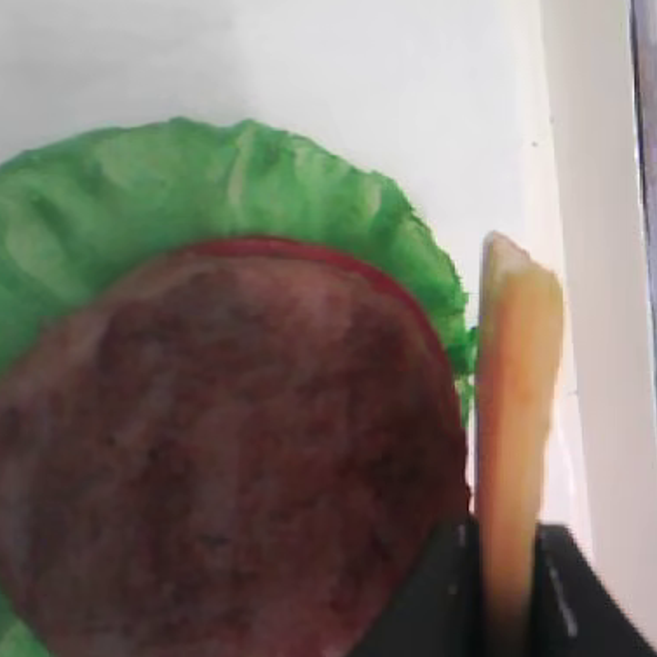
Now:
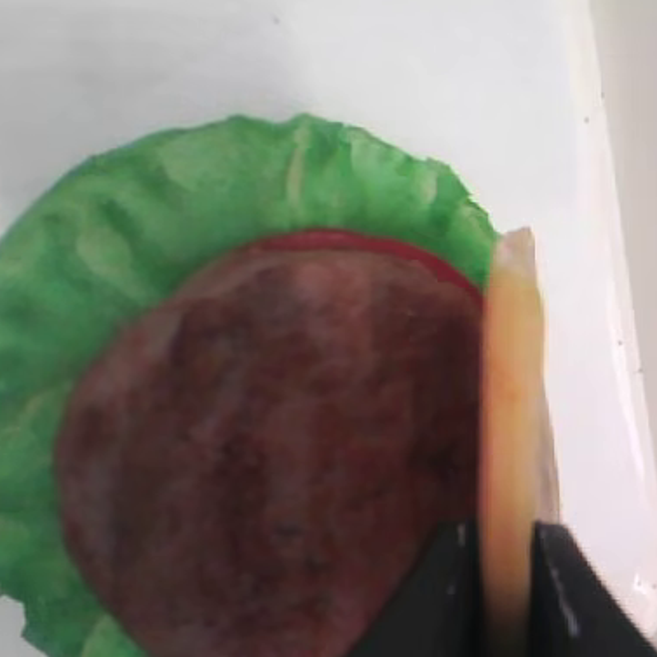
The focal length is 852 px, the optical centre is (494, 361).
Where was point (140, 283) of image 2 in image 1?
[70, 282]
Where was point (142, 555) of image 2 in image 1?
[56, 560]
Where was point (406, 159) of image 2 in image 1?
[351, 171]
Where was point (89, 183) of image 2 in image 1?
[21, 178]
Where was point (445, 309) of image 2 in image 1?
[383, 321]
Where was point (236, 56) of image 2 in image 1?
[183, 58]
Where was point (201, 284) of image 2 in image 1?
[134, 287]
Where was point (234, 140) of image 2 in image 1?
[175, 142]
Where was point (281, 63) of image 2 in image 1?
[230, 68]
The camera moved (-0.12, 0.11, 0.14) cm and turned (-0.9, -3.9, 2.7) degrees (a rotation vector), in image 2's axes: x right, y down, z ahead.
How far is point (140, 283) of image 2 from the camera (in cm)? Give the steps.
Match in image 1: (70, 282)
Lens distortion: small
Corrected for the turn = (70, 282) rotated by (0.9, 3.9, -2.7) degrees = (136, 289)
Parallax in y = 289 - 283 = 6 px, too small to triangulate
Depth ~ 15.6 cm
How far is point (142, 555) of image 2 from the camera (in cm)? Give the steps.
Match in image 1: (56, 560)
Lens distortion: small
Corrected for the turn = (56, 560) rotated by (0.9, 3.9, -2.7) degrees = (137, 558)
Parallax in x = 137 - 142 = -5 px, too small to triangulate
Depth ~ 14.7 cm
